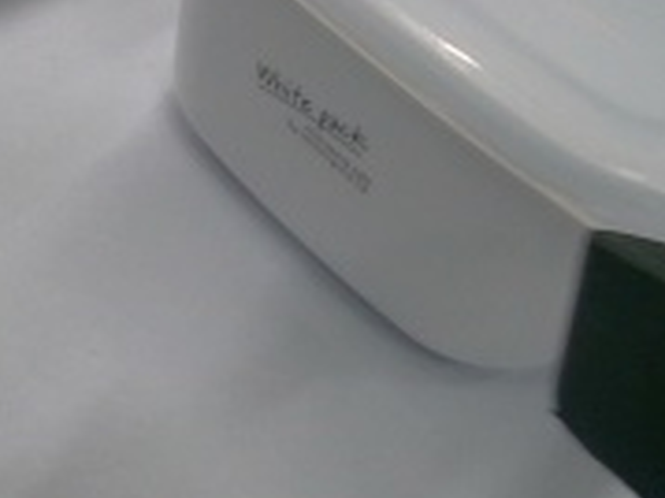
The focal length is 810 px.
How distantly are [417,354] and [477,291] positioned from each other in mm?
24

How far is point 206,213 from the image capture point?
169mm

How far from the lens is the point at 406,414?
15.6cm

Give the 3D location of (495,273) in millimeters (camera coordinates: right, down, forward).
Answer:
(26, 4, 142)

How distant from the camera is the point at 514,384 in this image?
0.167 metres

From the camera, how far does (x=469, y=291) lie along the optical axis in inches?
5.81

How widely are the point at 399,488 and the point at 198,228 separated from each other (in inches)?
2.53

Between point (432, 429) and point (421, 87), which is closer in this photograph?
point (421, 87)

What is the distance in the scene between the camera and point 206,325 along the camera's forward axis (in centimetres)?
15.4

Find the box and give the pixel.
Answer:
(573, 65)

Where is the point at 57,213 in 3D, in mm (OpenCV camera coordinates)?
(-56, -7, 158)

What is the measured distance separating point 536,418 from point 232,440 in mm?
60

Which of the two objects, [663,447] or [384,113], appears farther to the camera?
[384,113]

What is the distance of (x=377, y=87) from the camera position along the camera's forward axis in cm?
13.2

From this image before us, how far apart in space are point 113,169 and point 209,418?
0.060 metres

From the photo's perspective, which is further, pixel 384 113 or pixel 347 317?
pixel 347 317

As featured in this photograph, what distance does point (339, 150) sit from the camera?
0.146m

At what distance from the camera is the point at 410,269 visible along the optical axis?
152 millimetres
